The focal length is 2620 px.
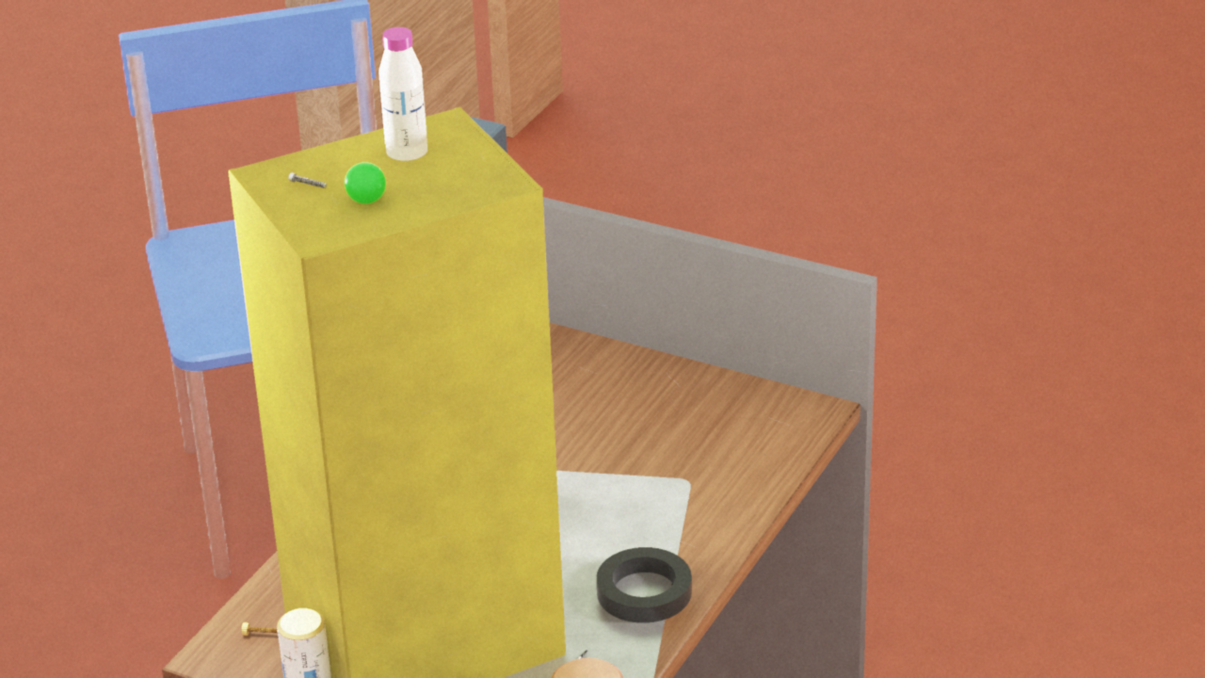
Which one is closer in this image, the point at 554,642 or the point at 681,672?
the point at 554,642

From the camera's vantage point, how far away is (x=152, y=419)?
4.898 meters

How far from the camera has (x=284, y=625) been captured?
2930 mm

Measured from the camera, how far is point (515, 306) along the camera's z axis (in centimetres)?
278.3

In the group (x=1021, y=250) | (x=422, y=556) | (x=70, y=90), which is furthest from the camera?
(x=70, y=90)

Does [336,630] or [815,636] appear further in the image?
[815,636]

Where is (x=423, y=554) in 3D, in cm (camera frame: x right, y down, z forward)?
(-19.8, 23.8, 289.4)

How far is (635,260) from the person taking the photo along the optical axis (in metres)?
3.536

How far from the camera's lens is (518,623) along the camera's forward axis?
301.6 cm

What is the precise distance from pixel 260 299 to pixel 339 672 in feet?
1.484

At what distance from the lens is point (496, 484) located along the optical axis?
9.497 ft

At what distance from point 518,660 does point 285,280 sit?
0.600 metres

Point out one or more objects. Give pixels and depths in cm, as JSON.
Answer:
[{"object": "ball", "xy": [364, 183], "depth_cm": 268.5}]

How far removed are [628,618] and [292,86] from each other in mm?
1649

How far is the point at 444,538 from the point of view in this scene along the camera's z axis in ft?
9.507

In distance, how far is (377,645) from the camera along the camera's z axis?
115.35 inches

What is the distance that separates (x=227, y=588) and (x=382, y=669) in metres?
1.577

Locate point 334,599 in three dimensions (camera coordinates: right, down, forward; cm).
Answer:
(-29.6, 28.8, 289.1)
